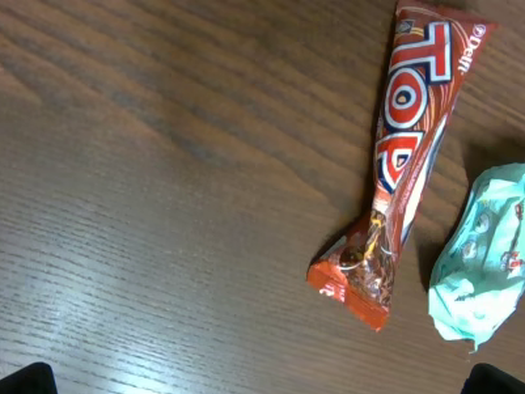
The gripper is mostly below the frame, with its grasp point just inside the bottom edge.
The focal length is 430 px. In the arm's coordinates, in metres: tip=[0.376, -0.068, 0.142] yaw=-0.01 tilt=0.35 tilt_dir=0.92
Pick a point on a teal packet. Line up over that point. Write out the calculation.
Teal packet: at (483, 270)
Going straight down, the gripper lands at: (199, 249)
Offset right in the image ≈ 0.159 m
Offset up in the image ≈ -0.009 m
Image right, in the arm's axes = (cos(yaw), sin(yaw)) = (cos(-0.01), sin(-0.01)) = (1.000, -0.010)
Image up, in the arm's axes = (-sin(yaw), cos(yaw)) = (0.010, 1.000)
Move = offset right * image right + offset up * image up = 0.159 * (1.000, -0.010) + (-0.009) * (0.010, 1.000) = (0.159, -0.011) m
New position = tip + move = (0.376, -0.068) + (0.159, -0.011) = (0.535, -0.079) m
Length of the move = sqrt(0.159^2 + (-0.011)^2) = 0.159 m
Lined up already (within 0.02 m)? 0.159 >= 0.02, so no
